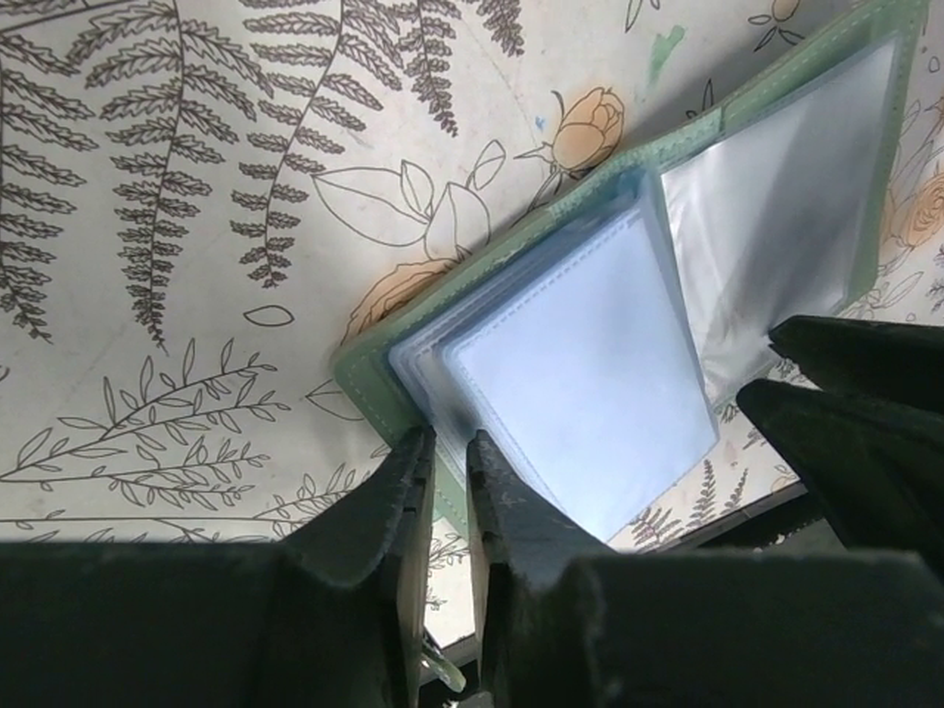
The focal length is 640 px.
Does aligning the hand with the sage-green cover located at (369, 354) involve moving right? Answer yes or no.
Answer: No
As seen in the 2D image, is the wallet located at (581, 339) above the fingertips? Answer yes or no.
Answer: Yes
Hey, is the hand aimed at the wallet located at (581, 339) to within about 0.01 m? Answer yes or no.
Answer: No
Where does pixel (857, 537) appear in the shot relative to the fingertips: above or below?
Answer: Below
